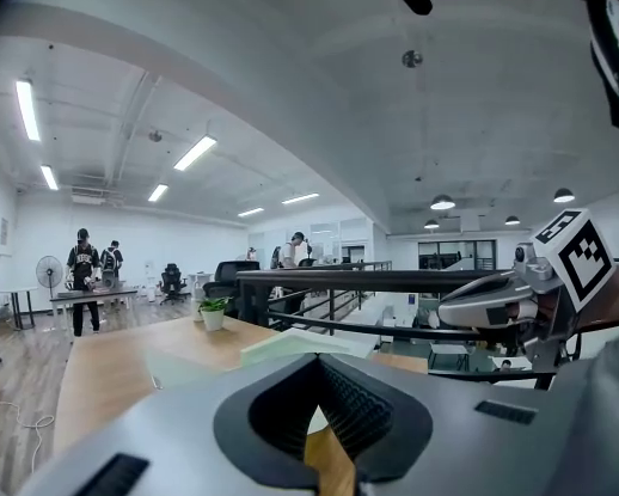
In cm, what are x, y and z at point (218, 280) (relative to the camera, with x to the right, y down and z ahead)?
(-66.6, 22.5, 123.0)

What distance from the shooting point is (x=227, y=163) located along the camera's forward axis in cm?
432.4

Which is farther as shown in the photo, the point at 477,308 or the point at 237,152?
the point at 237,152

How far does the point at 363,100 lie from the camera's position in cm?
254.5

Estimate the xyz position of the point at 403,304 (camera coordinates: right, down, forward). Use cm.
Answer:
(401.9, 237.6, 691.2)

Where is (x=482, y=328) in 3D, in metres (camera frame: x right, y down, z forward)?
(0.177, 0.079, 0.128)

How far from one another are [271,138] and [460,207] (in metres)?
6.832

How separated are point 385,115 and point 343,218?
3.397 metres

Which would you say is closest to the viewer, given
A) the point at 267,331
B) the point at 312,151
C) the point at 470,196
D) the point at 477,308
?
the point at 477,308

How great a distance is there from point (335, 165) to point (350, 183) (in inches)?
23.02

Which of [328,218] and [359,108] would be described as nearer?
[359,108]

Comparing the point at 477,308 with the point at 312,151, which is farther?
the point at 312,151

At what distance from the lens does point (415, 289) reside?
593 mm

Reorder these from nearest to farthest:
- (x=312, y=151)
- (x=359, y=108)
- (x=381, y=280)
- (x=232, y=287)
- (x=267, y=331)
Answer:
(x=381, y=280) < (x=267, y=331) < (x=232, y=287) < (x=312, y=151) < (x=359, y=108)

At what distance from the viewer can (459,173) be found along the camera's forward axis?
4.130m

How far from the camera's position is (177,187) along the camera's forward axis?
5.049 m

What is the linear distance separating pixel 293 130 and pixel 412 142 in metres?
3.347

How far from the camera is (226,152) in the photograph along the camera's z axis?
3868mm

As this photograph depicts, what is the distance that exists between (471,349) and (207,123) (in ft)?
30.491

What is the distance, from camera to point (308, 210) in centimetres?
624.2

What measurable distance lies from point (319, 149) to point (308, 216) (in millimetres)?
4316

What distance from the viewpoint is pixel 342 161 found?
2.434 metres

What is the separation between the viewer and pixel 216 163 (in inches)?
167.24
